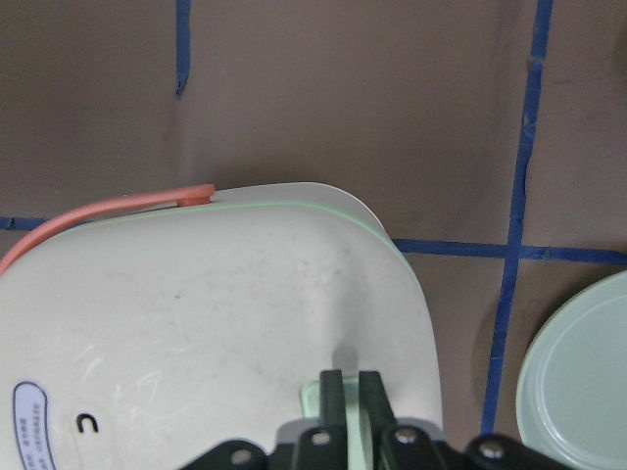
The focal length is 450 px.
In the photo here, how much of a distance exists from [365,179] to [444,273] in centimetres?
9.2

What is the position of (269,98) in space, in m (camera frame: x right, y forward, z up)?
(-0.035, 0.321, 0.095)

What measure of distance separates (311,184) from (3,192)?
23.5 cm

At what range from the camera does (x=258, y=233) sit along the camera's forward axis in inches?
5.99

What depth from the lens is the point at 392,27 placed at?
1.007 ft

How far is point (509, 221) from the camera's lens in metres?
0.33

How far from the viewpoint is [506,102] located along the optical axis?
0.31 m

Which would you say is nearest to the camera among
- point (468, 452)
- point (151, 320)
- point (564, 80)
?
point (468, 452)

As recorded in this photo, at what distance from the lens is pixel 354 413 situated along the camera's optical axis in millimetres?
155

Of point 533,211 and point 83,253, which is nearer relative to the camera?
point 83,253

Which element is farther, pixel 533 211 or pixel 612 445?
pixel 612 445

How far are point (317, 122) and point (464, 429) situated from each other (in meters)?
0.27

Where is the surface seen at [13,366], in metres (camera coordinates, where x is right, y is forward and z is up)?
(-0.111, 0.162, -0.049)

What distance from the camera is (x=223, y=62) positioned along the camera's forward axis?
31.7 centimetres

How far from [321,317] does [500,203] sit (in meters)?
0.22

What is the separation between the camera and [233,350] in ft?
0.51

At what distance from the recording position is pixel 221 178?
0.33 metres
